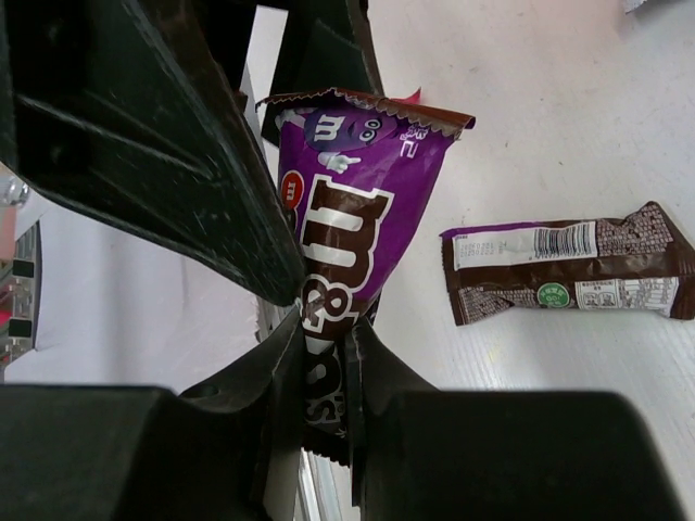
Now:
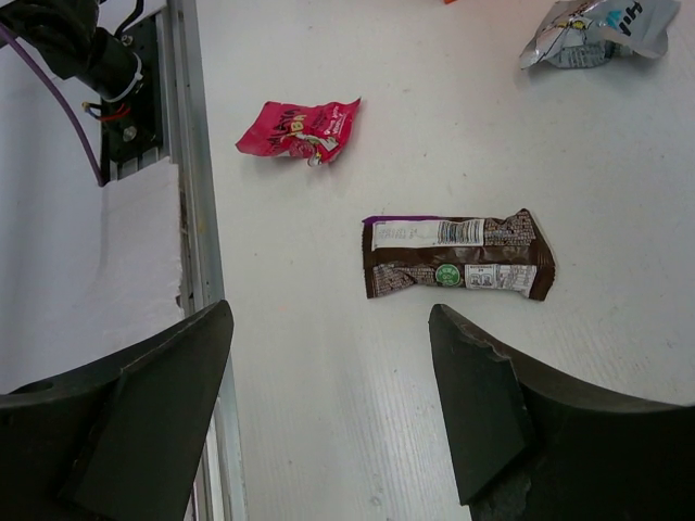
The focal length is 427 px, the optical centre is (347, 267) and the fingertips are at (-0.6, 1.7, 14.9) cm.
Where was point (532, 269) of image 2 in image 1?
[672, 282]
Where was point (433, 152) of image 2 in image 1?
[517, 140]
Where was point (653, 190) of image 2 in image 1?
out of view
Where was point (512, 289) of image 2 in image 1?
[644, 308]
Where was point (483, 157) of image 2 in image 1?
[584, 137]
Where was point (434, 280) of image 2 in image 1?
[536, 302]
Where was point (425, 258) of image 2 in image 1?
[521, 277]
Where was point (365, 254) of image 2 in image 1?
[447, 274]
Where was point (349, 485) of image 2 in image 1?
out of view
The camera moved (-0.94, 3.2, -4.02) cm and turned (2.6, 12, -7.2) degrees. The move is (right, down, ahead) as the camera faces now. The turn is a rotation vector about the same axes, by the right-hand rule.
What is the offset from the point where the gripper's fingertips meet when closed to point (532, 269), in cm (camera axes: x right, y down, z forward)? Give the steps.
Match in image 1: (672, 282)
Lens distortion: small
Without the rotation = (672, 282) rotated by (-2.6, -12, 7.2) degrees = (545, 329)
Parallax in y = 329 - 269 = 60 px
Pixels from centre = 329 - 267 = 62 px
Depth = (focal length * move down - pixels from centre * move ahead) / parallax = (427 * 3.2 - 62 * (-4.02)) / 60 = (1366.4 - (-249.24)) / 60 = 1615.64 / 60 = 26.9 cm
Right of the camera = (x - centre x) * depth / focal length = (532 - 347) * 26.9 / 427 = 11.7 cm
Down from the camera = (y - centre y) * depth / focal length = (269 - 267) * 26.9 / 427 = 0.1 cm
Offset = (right, down, depth) - fingertips = (11.7, 0.1, 26.9) - (-0.6, 1.7, 14.9) = (12.3, -1.6, 12.0) cm
Is that point where the fingertips would close? no
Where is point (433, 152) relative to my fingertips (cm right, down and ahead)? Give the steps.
Match in image 1: (517, 140)
Lens distortion: small
Without the rotation = (517, 140) rotated by (-2.6, -12, 7.2) degrees = (431, 183)
Parallax in y = 183 - 152 = 31 px
Pixels from centre = 183 - 267 = -84 px
Depth = (focal length * move down - pixels from centre * move ahead) / parallax = (427 * 3.2 - (-84) * (-4.02)) / 31 = (1366.4 - 337.68) / 31 = 1028.72 / 31 = 33.2 cm
Right of the camera = (x - centre x) * depth / focal length = (433 - 347) * 33.2 / 427 = 6.7 cm
Down from the camera = (y - centre y) * depth / focal length = (152 - 267) * 33.2 / 427 = -8.9 cm
Offset = (right, down, depth) - fingertips = (6.7, -8.9, 33.2) - (-0.6, 1.7, 14.9) = (7.3, -10.6, 18.3) cm
Is that point where the fingertips would close? no
